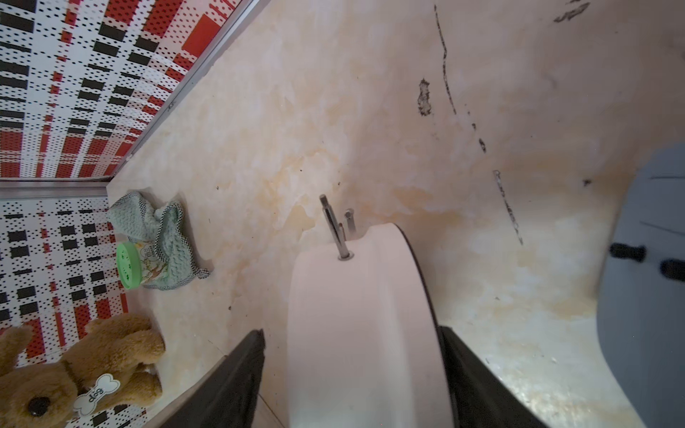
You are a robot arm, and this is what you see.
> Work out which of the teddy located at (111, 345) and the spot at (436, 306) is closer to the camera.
spot at (436, 306)
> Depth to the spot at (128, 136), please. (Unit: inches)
17.6
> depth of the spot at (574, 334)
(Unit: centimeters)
12.4
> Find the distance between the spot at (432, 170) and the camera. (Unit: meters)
0.157
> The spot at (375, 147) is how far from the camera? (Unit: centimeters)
17.9
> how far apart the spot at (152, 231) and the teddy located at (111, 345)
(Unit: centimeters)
21.9
